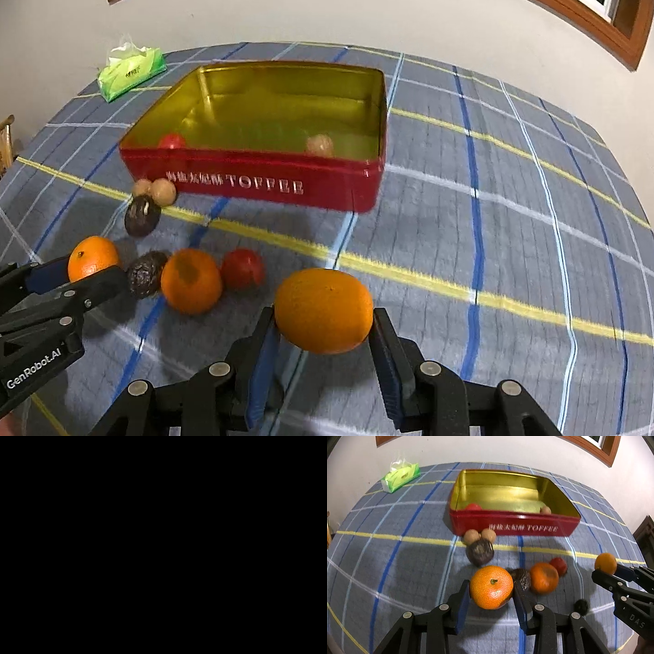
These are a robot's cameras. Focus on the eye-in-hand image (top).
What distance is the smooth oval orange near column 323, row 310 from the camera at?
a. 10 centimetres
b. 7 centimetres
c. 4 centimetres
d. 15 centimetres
a
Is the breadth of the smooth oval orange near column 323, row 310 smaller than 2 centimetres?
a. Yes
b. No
b
